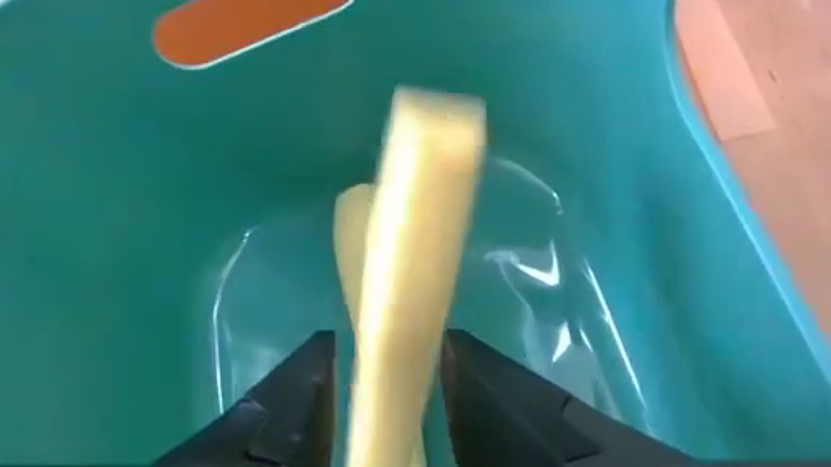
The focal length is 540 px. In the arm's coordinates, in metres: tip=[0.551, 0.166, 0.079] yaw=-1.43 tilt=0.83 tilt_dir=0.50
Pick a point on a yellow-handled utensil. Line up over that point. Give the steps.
Yellow-handled utensil: pixel (401, 292)
Spot straight below the gripper: (394, 356)
Error right in the image: about 0.005 m
Error up in the image: about 0.008 m
Image right, in the arm's axes = (cos(yaw), sin(yaw)) = (cos(-1.43), sin(-1.43)) = (0.140, -0.990)
Image up, in the arm's axes = (-sin(yaw), cos(yaw)) = (0.990, 0.140)
Move = error right * image right + error up * image up = 0.005 * (0.140, -0.990) + 0.008 * (0.990, 0.140) = (0.009, -0.004) m
New position = tip + move = (0.551, 0.166) + (0.009, -0.004) = (0.560, 0.162) m
Distance to move = sqrt(0.009^2 + (-0.004)^2) = 0.010 m
Lined up already (within 0.02 m)? 0.010 < 0.02, so yes
